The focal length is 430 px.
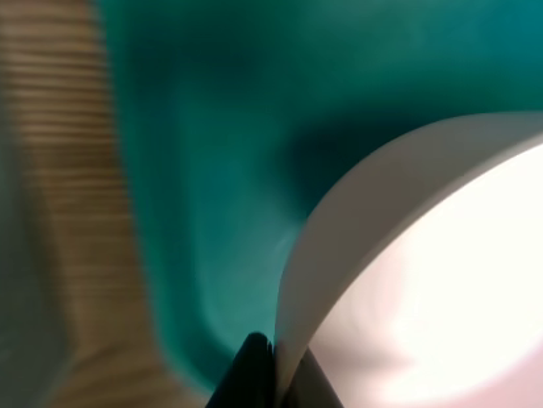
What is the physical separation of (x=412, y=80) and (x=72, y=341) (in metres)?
0.17

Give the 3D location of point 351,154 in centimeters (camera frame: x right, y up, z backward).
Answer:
(2.8, 1.7, -14.6)

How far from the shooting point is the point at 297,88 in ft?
0.45

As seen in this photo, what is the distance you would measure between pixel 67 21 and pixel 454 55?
0.12 m

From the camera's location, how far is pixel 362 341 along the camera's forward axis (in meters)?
0.12

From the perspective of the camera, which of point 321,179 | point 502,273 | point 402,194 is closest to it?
point 402,194

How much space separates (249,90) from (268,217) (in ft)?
0.15

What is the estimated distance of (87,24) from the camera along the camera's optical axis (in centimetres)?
13.3

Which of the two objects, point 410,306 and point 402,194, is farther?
point 410,306

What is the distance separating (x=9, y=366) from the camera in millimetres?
144

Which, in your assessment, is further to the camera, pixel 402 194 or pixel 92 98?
pixel 92 98

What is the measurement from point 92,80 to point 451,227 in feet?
0.40

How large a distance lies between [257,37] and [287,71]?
0.01 metres

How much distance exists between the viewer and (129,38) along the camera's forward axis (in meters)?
0.12

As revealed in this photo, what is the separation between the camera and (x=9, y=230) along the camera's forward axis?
14.4cm

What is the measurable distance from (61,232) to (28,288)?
0.076 feet

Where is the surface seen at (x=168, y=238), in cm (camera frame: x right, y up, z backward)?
(-3.6, -1.2, -15.0)

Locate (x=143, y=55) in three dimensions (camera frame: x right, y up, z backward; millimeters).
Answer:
(-38, 44, -128)

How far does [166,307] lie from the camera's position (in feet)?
0.51

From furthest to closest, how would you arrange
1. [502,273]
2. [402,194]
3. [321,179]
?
[321,179] → [502,273] → [402,194]

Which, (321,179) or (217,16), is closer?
(217,16)

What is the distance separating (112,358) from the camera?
191 mm

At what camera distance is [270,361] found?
8.1 cm
